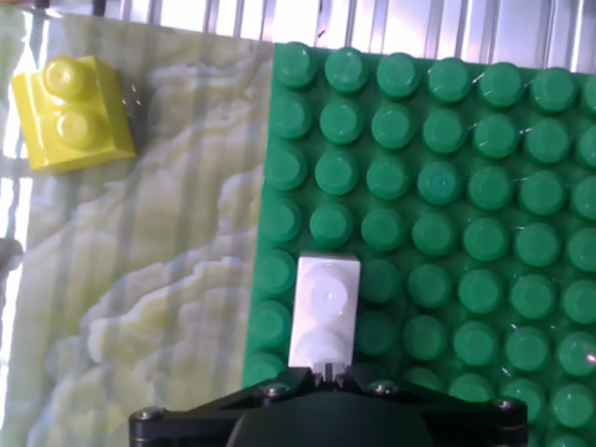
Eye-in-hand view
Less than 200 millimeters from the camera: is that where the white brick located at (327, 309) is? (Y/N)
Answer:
N
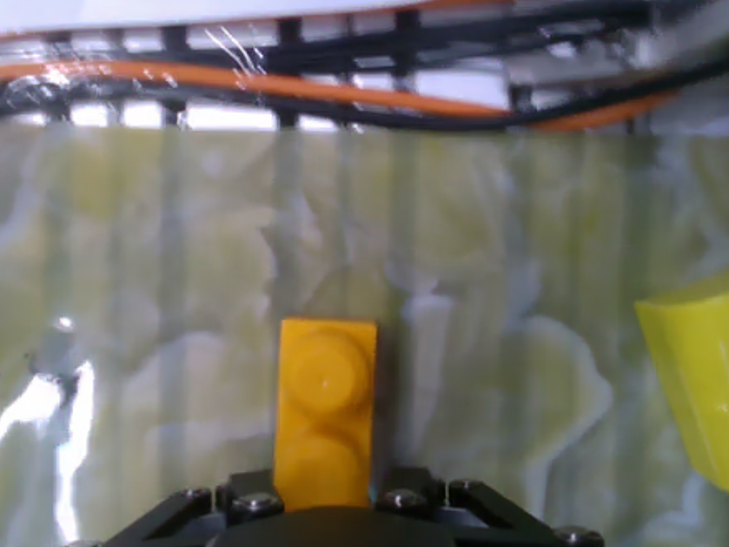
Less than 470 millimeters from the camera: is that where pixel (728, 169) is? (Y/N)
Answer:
Y
